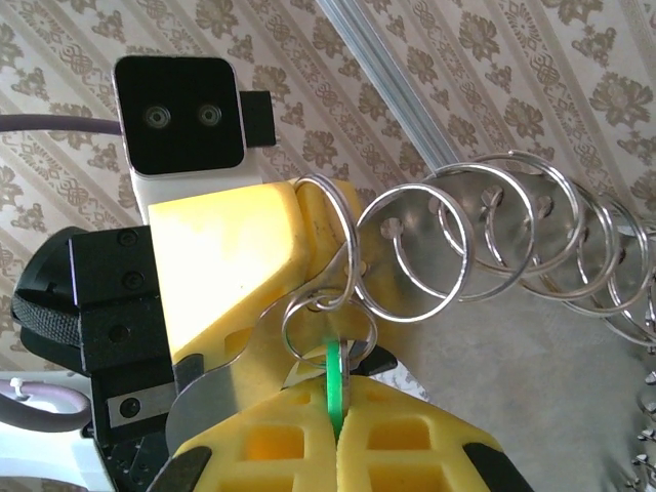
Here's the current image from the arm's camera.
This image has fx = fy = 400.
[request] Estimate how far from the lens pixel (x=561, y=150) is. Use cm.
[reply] Pixel (x=561, y=150) sits about 56.6 centimetres away.
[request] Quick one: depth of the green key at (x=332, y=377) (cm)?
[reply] Close to 7.7 centimetres.
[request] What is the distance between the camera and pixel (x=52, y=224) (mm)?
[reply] The depth is 610 millimetres.
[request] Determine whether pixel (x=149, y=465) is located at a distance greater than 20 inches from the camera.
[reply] Nope
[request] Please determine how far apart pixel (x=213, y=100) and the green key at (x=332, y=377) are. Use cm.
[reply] It comes to 11.6 centimetres.
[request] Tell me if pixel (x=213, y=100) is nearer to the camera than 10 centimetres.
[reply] Nope
